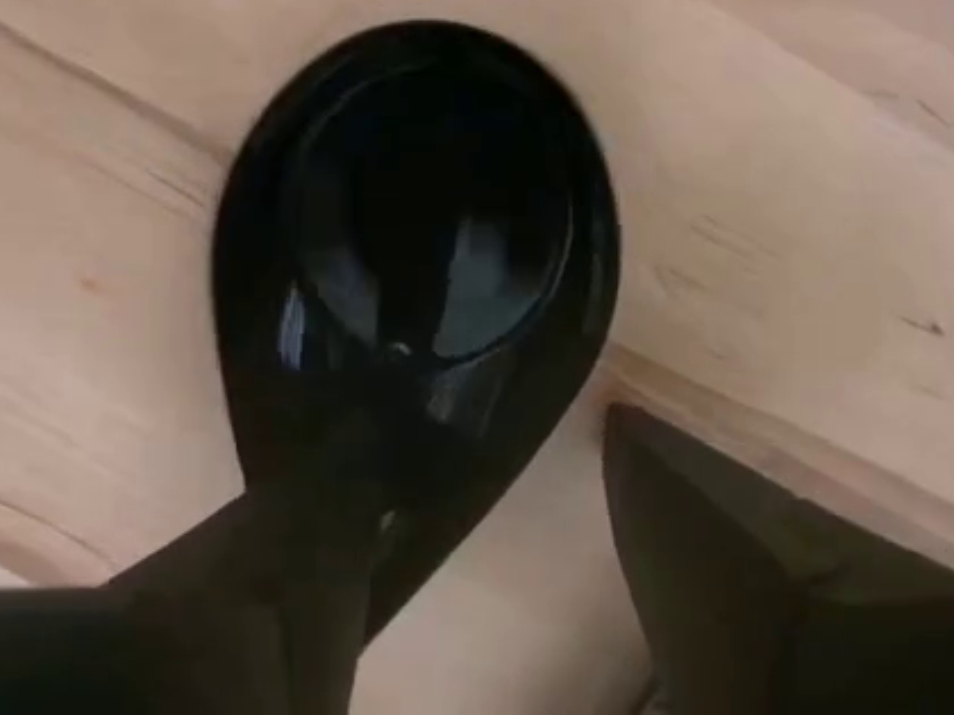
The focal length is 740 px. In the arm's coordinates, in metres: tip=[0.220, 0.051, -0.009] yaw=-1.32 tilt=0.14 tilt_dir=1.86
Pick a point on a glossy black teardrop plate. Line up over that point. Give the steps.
Glossy black teardrop plate: pixel (419, 228)
Spot straight below the gripper: (503, 435)
Error right in the image ≈ -0.013 m
Error up in the image ≈ 0.031 m
Image right, in the arm's axes = (cos(yaw), sin(yaw)) = (cos(-1.32), sin(-1.32)) = (0.248, -0.969)
Image up, in the arm's axes = (-sin(yaw), cos(yaw)) = (0.969, 0.248)
Move = error right × image right + error up × image up = -0.013 × (0.248, -0.969) + 0.031 × (0.969, 0.248) = (0.027, 0.020) m
Goal = tip + move = (0.220, 0.051) + (0.027, 0.020) = (0.247, 0.071) m
Distance to move = √(0.027² + 0.020²) = 0.034 m
Lined up before the move (within 0.02 m)? 0.034 ≥ 0.02, so no
